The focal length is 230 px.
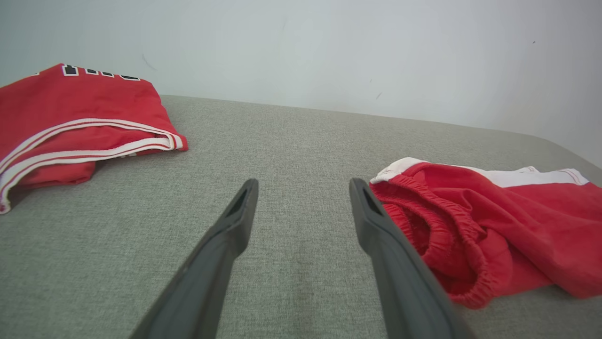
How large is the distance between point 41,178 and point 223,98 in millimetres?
413

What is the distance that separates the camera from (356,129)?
0.344m

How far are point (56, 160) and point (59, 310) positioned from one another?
0.122 meters

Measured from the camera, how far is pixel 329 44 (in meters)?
0.510

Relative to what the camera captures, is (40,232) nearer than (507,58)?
Yes

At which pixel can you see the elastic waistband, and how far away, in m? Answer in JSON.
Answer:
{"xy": [438, 235], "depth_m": 0.146}

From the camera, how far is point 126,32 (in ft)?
1.538

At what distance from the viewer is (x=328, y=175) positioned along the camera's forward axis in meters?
0.236

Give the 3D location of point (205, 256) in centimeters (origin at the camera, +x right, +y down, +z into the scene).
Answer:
(-2.6, 2.7, 6.6)

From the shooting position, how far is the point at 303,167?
242 mm

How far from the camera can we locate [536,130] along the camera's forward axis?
26.37 inches

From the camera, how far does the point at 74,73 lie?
0.229 m

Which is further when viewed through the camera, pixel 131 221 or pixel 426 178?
pixel 426 178

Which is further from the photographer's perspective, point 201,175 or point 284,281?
point 201,175

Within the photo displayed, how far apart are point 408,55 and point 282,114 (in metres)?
0.375

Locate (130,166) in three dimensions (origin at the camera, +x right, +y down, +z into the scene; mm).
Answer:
(-157, 4, 217)

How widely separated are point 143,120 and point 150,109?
2.5 centimetres

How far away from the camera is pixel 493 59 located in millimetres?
553
